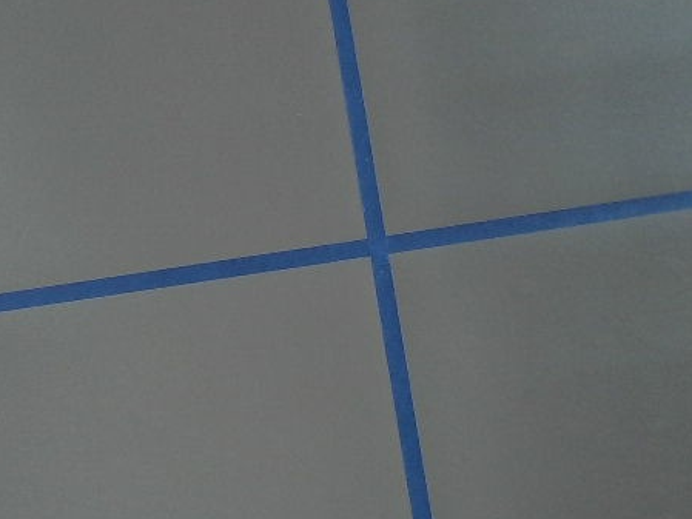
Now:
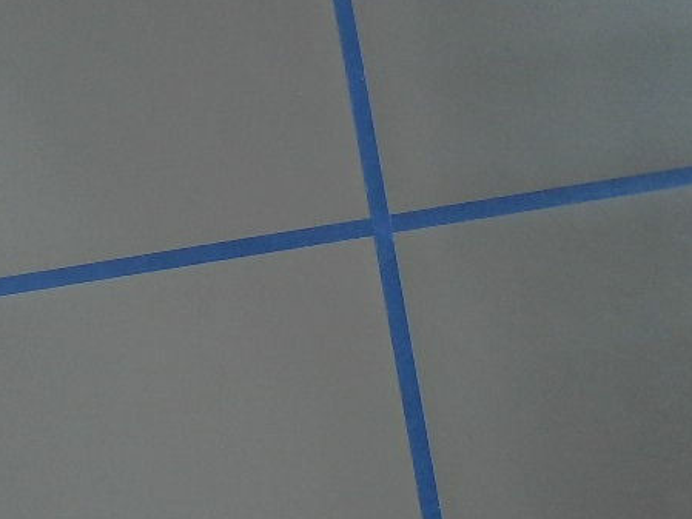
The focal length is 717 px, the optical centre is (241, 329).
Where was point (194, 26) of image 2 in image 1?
[195, 46]
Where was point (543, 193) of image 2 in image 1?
[538, 216]
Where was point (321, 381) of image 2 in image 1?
[317, 399]
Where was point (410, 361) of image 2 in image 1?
[405, 381]
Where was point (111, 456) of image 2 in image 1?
[108, 472]
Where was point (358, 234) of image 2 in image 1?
[355, 255]
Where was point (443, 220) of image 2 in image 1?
[439, 242]
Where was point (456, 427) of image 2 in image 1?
[450, 447]
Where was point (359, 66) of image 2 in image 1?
[358, 88]
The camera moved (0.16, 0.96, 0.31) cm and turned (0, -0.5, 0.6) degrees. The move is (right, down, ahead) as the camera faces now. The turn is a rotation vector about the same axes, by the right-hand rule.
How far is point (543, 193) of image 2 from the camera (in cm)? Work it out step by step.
Same point in image 1: (538, 216)
Lens distortion: small
Corrected for the turn = (538, 216) rotated by (0, 0.5, -0.6) degrees = (544, 212)
Disparity in y = 212 - 193 = 19 px
Pixels from centre = 212 - 329 = -117 px
Depth = (focal length * move down - pixels from centre * move ahead) / disparity = (717 * 0.96 - (-117) * 0.31) / 19 = (688.32 - (-36.27)) / 19 = 724.59 / 19 = 38.1 cm
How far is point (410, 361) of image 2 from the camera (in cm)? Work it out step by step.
Same point in image 1: (405, 381)
Lens distortion: small
Corrected for the turn = (405, 381) rotated by (0, 0.5, -0.6) degrees = (412, 379)
Disparity in y = 379 - 361 = 18 px
Pixels from centre = 379 - 329 = 50 px
Depth = (focal length * move down - pixels from centre * move ahead) / disparity = (717 * 0.96 - 50 * 0.31) / 18 = (688.32 - 15.5) / 18 = 672.82 / 18 = 37.4 cm
